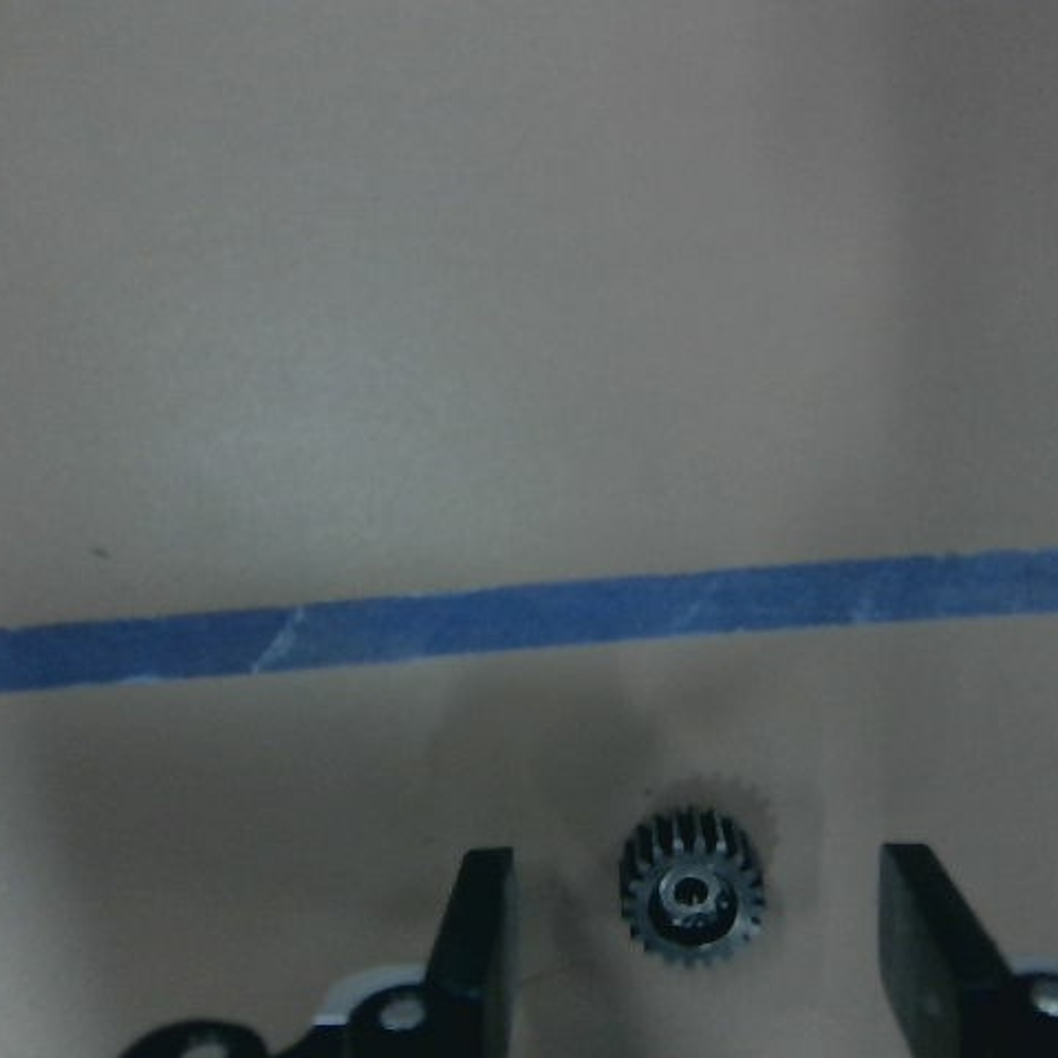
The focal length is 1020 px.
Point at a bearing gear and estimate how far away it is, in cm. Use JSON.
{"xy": [691, 880], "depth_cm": 16.1}
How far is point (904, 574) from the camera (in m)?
0.154
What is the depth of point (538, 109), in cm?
14.0
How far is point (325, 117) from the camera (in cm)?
14.0
